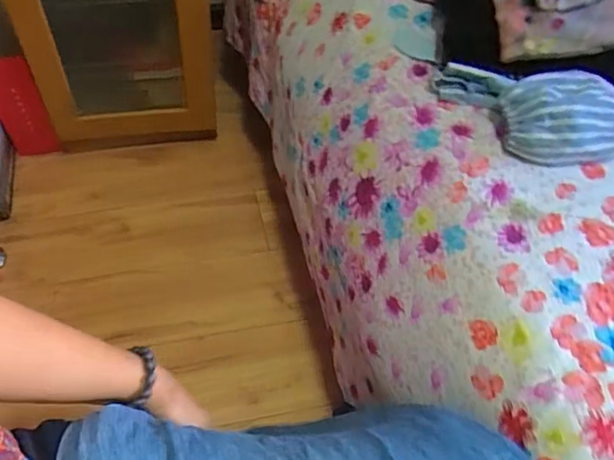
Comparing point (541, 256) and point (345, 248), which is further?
point (345, 248)

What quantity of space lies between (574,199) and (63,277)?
0.869m

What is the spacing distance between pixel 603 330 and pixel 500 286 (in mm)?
87

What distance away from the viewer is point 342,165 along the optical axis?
67.1 cm

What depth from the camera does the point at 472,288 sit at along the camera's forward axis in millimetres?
508

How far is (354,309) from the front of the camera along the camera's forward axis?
635 millimetres

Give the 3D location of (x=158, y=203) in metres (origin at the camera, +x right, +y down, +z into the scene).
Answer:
(-0.317, -0.056, 1.086)

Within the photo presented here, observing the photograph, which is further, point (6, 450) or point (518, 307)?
point (518, 307)

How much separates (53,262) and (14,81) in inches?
15.30

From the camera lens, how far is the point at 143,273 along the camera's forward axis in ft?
3.259

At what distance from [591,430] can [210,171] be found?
88.7 cm

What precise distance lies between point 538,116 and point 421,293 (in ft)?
0.685

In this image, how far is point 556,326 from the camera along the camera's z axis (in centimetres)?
46.5

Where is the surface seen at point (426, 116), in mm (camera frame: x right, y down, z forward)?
(134, -128, 609)

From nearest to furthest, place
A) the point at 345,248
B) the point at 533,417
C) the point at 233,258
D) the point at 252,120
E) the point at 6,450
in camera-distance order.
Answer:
the point at 6,450 < the point at 533,417 < the point at 345,248 < the point at 233,258 < the point at 252,120

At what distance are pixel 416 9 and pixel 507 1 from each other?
0.455ft

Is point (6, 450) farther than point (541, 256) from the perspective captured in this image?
No

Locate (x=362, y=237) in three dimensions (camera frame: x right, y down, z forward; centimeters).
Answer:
(6.5, 0.9, 62.0)

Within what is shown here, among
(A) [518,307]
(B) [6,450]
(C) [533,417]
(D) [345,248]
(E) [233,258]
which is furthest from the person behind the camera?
(E) [233,258]

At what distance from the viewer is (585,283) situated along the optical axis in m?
0.486

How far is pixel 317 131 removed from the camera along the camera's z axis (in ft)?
2.415

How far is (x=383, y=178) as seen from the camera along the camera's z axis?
608 millimetres

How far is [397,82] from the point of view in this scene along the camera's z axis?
2.082 ft
